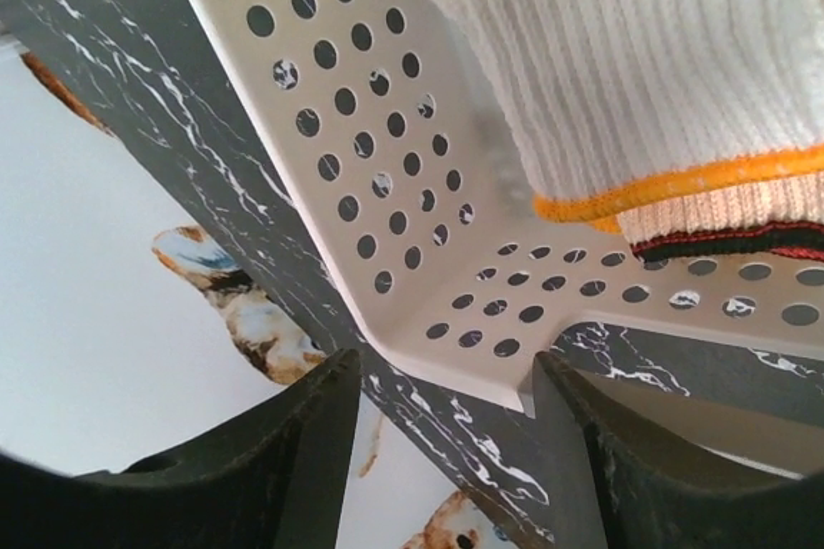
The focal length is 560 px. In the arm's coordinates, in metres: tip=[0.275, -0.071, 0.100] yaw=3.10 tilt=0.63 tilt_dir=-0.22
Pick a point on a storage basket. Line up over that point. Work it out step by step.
Storage basket: pixel (345, 65)
Where the gripper would land: (535, 258)
Offset right in the image ≈ -0.071 m
Offset up in the image ≈ 0.047 m
Image right, in the arm's axes = (cos(yaw), sin(yaw)) = (cos(3.10), sin(3.10)) = (-0.999, 0.042)
Image up, in the arm's axes = (-sin(yaw), cos(yaw)) = (-0.042, -0.999)
Move = offset right × image right + offset up × image up = -0.071 × (-0.999, 0.042) + 0.047 × (-0.042, -0.999) = (0.069, -0.050) m
New position = tip + move = (0.275, -0.071) + (0.069, -0.050) = (0.344, -0.121) m
Distance to move = √(0.069² + (-0.050)²) = 0.085 m
Lined up before the move (within 0.02 m)? 0.085 ≥ 0.02, so no
